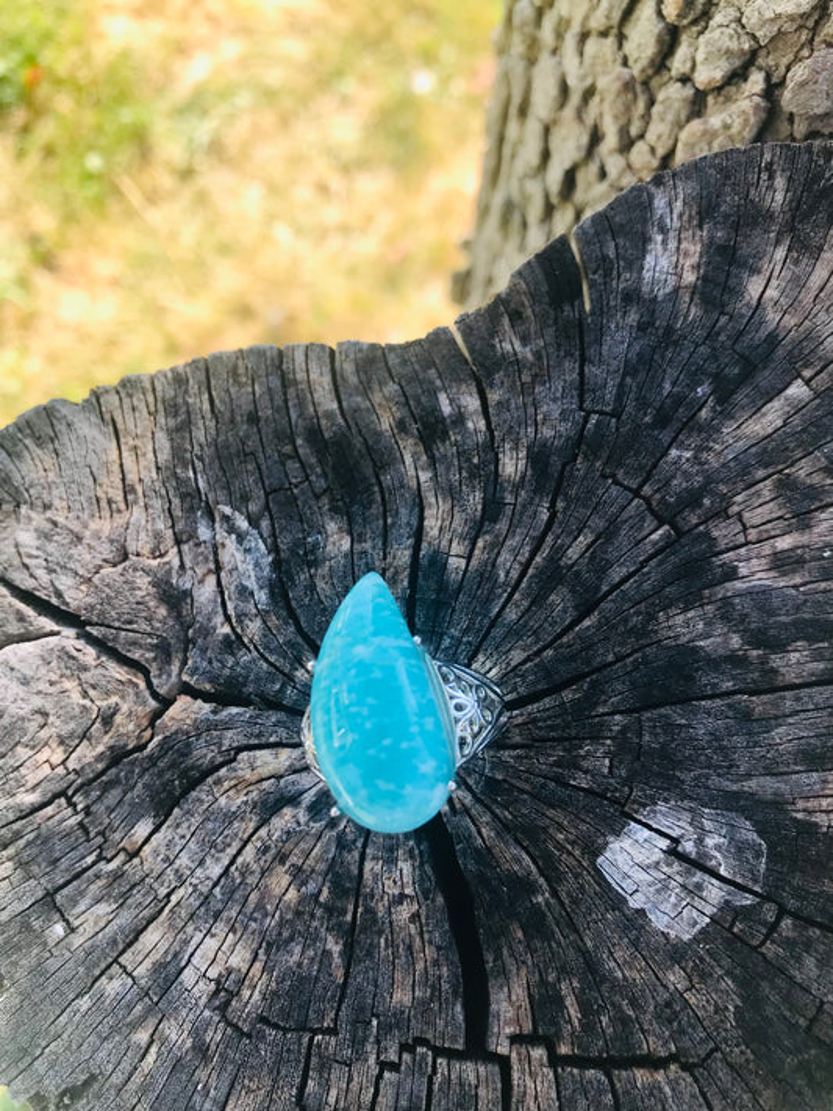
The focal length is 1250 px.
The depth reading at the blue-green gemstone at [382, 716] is 116 mm.
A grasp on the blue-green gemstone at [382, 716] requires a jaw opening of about 13 mm.
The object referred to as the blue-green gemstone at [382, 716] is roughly 24 mm long.
